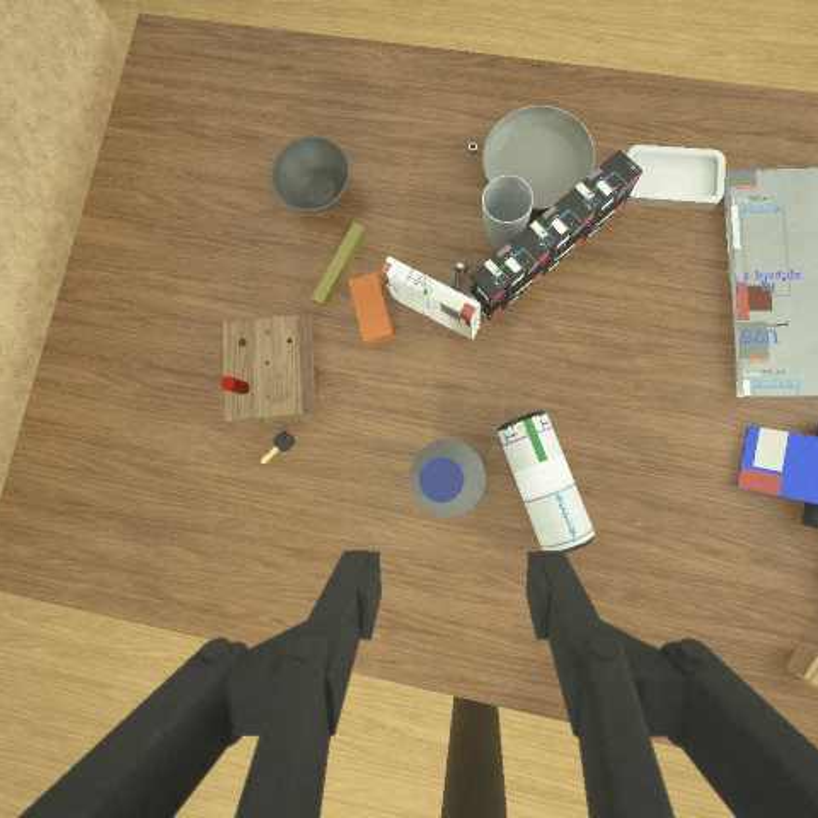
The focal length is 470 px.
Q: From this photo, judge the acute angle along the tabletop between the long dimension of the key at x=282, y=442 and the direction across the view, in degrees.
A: 44°
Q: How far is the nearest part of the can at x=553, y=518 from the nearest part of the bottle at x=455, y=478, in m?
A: 0.026 m
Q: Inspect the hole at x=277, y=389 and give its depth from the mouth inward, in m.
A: 0.004 m
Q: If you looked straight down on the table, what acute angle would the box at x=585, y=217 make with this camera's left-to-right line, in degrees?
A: 40°
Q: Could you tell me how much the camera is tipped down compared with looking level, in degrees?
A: 79°
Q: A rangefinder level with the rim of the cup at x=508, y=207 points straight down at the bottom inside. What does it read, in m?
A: 0.072 m
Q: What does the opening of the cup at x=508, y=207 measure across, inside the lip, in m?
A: 0.046 m
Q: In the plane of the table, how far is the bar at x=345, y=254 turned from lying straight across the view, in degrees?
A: 62°
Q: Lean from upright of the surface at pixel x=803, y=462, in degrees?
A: 70°
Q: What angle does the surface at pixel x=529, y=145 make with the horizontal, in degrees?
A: 0°
